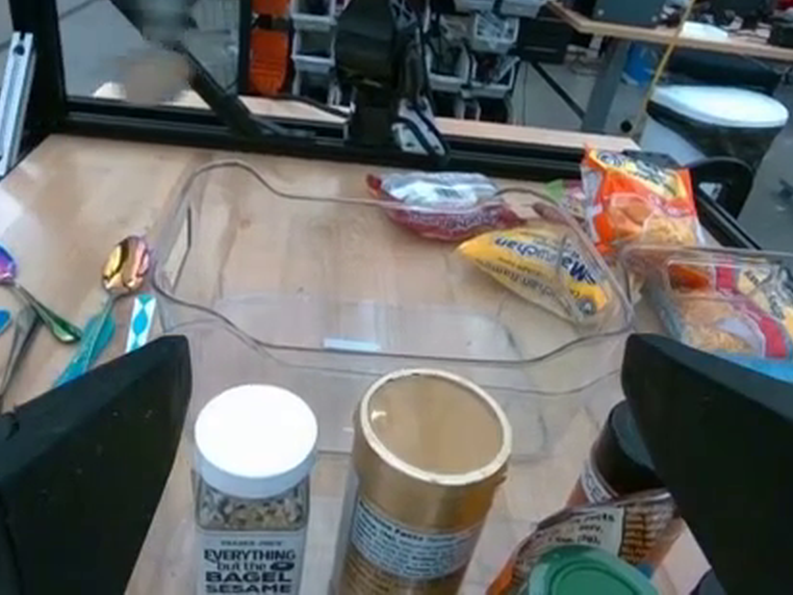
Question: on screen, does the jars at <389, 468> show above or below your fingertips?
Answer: below

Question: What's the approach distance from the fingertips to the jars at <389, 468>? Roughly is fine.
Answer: 7 centimetres

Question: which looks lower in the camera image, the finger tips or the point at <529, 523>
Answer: the point at <529, 523>

